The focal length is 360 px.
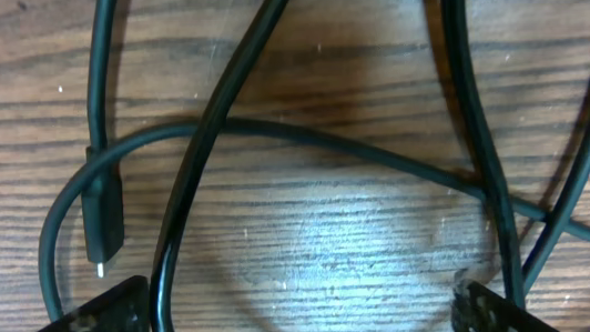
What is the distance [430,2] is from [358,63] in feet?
0.07

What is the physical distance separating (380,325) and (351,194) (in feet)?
0.17

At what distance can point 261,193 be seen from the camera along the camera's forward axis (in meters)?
0.11

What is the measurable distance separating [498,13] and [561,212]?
0.06 meters

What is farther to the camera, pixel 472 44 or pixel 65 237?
pixel 65 237

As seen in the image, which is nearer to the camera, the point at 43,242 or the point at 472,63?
the point at 472,63

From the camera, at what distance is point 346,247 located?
110 mm

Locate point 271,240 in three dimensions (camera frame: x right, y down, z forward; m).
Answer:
(-0.007, 0.023, 0.112)

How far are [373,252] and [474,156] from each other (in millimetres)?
41

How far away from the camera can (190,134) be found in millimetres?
100

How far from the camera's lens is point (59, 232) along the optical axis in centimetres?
11.8

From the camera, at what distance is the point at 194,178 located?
10.5cm

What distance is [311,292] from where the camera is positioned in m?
0.12

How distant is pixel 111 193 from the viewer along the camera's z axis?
0.10 meters

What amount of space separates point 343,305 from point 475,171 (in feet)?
0.20

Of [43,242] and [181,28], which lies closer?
[181,28]

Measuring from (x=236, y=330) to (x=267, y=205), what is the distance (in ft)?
0.17

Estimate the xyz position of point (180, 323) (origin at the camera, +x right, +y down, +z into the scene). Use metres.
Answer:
(-0.041, 0.056, 0.128)

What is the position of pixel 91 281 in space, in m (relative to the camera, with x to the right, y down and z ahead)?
(-0.070, 0.040, 0.125)

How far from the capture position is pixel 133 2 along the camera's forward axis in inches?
3.52

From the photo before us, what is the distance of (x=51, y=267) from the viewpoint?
118mm
